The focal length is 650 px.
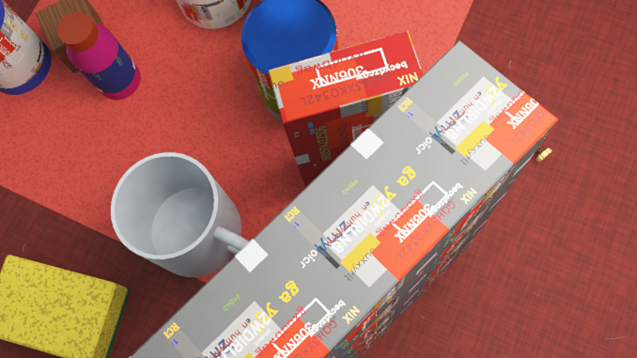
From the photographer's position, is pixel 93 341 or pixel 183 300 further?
pixel 183 300

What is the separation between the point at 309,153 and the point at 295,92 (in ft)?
0.23

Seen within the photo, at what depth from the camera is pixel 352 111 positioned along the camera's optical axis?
41.4 cm

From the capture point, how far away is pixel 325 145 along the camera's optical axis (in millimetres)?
458

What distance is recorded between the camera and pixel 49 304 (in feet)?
1.73

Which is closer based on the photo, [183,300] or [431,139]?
[431,139]

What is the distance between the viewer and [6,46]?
563mm

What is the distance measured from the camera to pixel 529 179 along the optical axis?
1.843ft

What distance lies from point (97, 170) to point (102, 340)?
0.16 m

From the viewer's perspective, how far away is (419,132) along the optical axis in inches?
11.04

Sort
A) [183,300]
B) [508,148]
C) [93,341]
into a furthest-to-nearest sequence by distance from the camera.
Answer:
[183,300] > [93,341] > [508,148]

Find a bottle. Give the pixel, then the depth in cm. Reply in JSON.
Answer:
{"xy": [99, 56], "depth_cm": 54.6}

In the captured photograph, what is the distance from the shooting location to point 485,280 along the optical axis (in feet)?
1.77

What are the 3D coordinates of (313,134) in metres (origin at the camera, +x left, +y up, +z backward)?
(0.003, 0.029, -0.434)

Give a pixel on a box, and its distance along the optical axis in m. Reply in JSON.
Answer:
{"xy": [349, 248], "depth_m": 0.268}

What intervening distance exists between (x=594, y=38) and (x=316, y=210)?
0.43 m

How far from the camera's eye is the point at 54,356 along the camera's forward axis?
1.805 ft

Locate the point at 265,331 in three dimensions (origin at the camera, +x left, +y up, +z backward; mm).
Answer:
(21, -61, -261)

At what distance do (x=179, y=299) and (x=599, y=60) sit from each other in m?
0.42

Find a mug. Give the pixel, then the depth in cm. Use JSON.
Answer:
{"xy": [176, 215], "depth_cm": 57.3}
